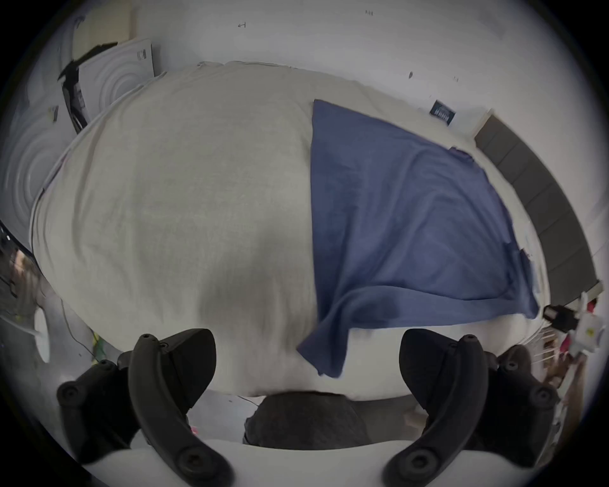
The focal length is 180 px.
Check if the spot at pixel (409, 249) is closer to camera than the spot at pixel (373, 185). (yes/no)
yes
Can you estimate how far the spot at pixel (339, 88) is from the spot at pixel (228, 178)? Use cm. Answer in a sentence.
The estimated distance from the spot at pixel (339, 88) to the spot at pixel (228, 178) is 57.0 cm.
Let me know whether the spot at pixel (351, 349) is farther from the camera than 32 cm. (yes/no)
no
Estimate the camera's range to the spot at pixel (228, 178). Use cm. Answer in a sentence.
The distance between the camera and the spot at pixel (228, 178) comes out to 19.1 cm.
